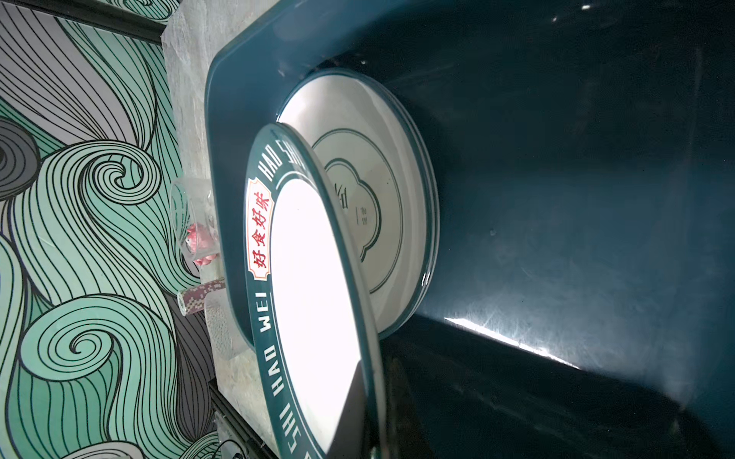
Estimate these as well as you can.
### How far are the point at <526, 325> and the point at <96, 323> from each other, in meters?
0.723 m

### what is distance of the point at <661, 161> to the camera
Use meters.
0.109 m

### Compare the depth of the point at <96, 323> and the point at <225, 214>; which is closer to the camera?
the point at <225, 214>

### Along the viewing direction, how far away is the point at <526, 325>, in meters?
0.155 m

